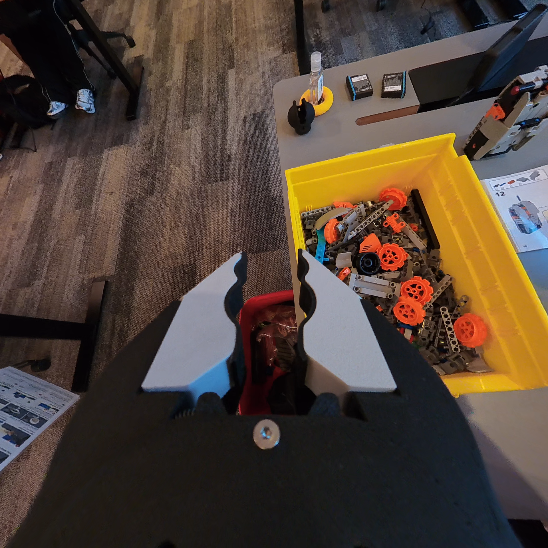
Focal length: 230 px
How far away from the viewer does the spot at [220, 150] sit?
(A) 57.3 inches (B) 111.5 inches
A
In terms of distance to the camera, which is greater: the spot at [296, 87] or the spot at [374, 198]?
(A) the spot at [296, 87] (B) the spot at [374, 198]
A
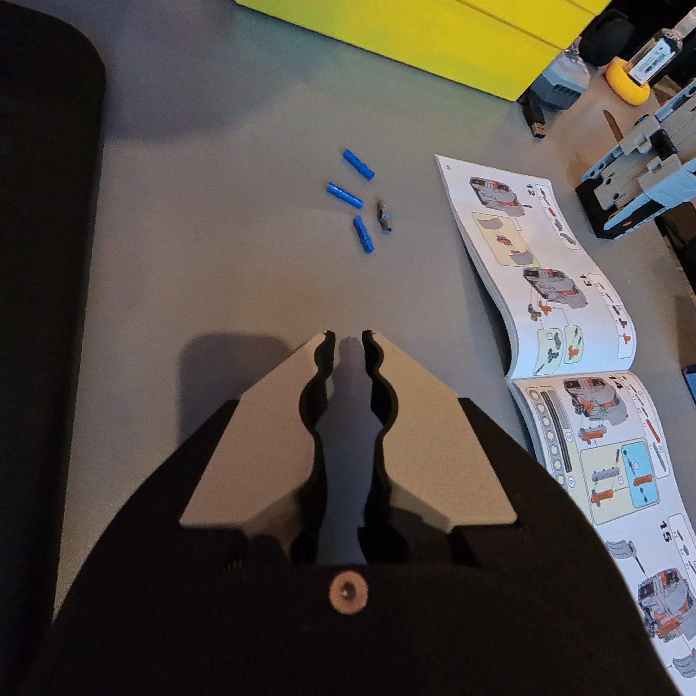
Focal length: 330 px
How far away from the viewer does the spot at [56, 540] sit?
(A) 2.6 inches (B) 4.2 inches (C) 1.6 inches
B
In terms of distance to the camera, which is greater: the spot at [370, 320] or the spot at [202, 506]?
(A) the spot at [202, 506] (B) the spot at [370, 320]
B
